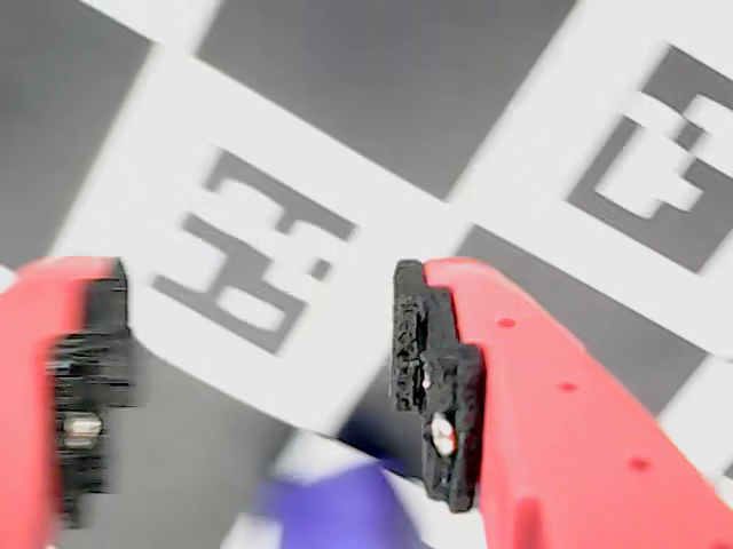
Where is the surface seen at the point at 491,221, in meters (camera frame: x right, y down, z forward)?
(0.023, -0.011, 0.171)

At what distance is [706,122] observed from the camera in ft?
0.523

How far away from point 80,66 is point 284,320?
0.076m

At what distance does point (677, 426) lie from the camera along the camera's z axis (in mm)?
188

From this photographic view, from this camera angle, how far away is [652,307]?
0.177 meters

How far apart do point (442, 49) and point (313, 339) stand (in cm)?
7.6

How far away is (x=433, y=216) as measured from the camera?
0.565 ft

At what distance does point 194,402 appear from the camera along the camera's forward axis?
0.196m

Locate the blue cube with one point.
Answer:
[344, 509]

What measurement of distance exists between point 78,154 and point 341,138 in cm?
6.2

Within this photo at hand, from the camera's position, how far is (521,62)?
15.7 centimetres

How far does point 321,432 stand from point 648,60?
121 mm

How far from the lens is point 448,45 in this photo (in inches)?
6.18

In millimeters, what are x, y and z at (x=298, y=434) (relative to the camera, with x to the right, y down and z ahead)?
(-25, 43, 197)

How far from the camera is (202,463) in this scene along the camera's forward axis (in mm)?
204
